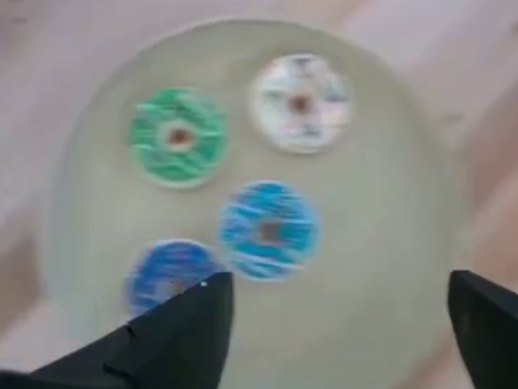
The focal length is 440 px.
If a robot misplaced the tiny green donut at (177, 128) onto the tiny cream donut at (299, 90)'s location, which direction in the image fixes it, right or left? left
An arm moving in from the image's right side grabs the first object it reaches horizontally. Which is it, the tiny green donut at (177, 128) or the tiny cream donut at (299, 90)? the tiny cream donut
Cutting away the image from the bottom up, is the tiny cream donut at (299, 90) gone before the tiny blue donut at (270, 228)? no
